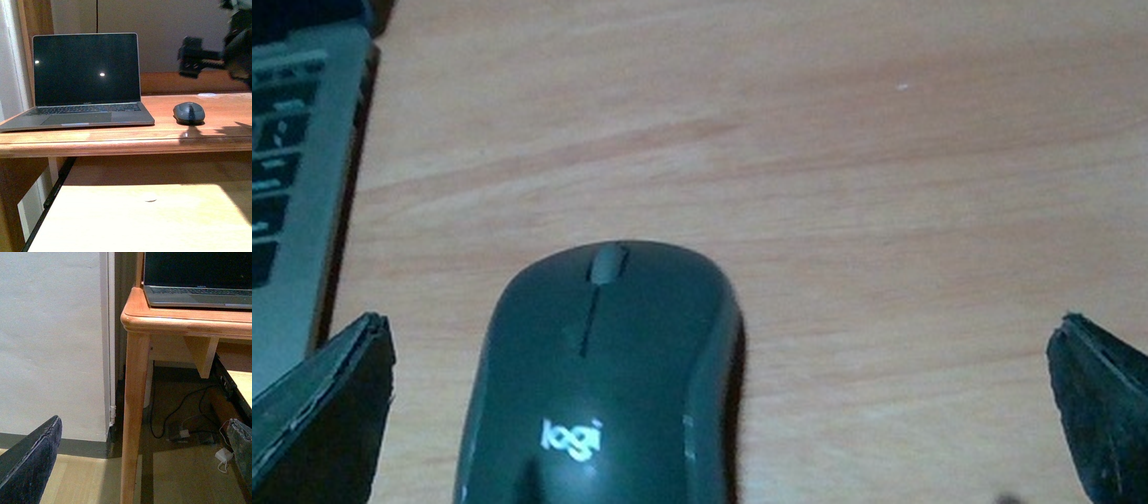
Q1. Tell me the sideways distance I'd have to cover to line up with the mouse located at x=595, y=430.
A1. left by 0.8 inches

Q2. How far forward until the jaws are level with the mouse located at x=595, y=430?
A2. 1.6 inches

